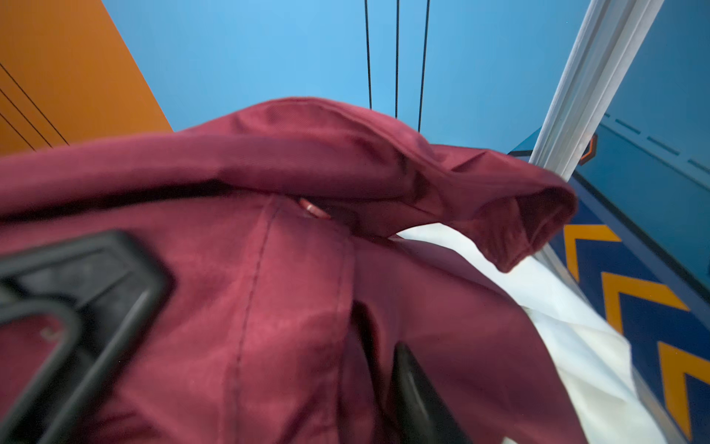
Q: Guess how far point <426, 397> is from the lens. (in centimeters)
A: 6.4 cm
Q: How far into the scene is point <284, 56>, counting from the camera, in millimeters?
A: 333 mm
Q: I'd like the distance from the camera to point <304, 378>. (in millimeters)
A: 51 mm
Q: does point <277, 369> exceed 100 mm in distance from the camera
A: no
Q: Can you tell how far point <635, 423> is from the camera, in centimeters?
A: 18.9 cm
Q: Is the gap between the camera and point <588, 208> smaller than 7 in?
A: no
